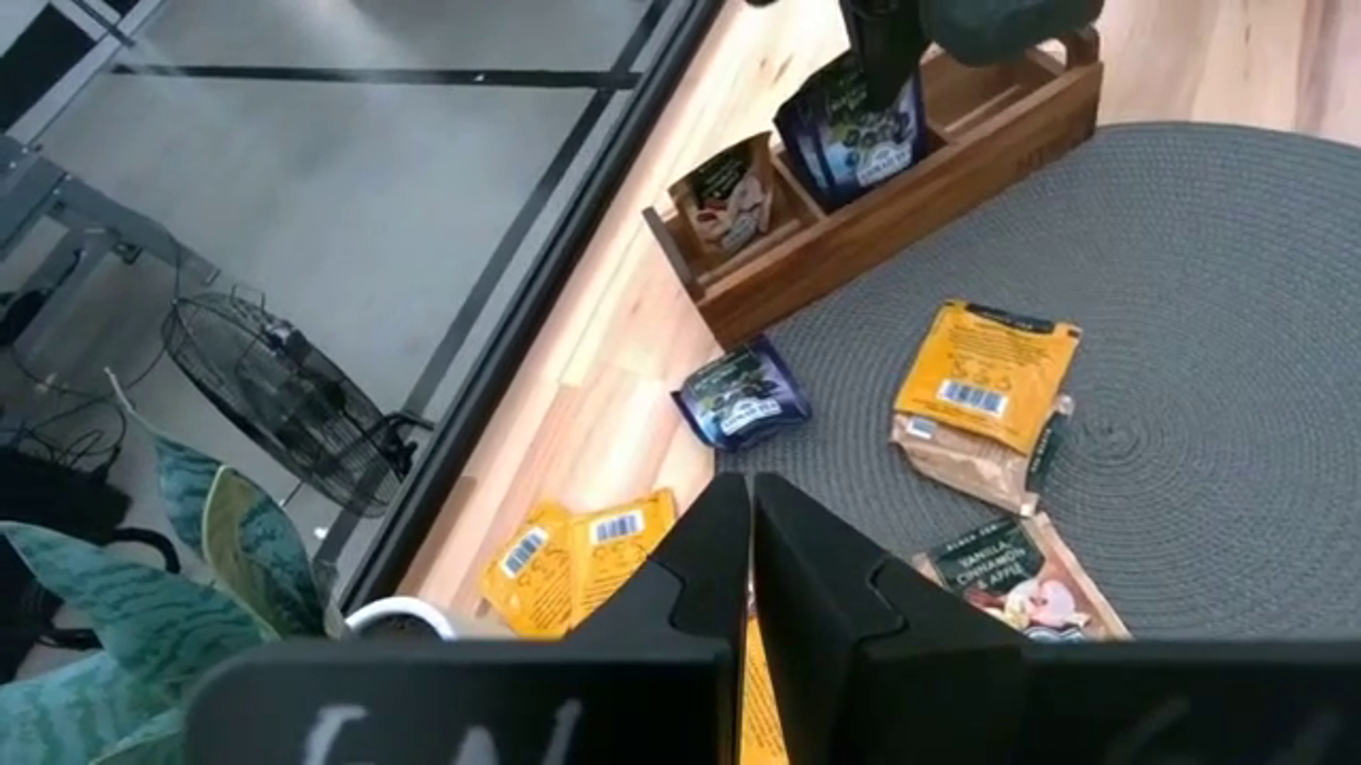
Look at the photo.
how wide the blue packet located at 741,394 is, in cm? 6
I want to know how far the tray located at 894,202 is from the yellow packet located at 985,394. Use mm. 112
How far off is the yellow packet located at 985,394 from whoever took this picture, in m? 0.33
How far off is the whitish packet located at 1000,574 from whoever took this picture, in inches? 12
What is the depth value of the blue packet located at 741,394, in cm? 37
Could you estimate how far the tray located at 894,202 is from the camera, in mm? 363
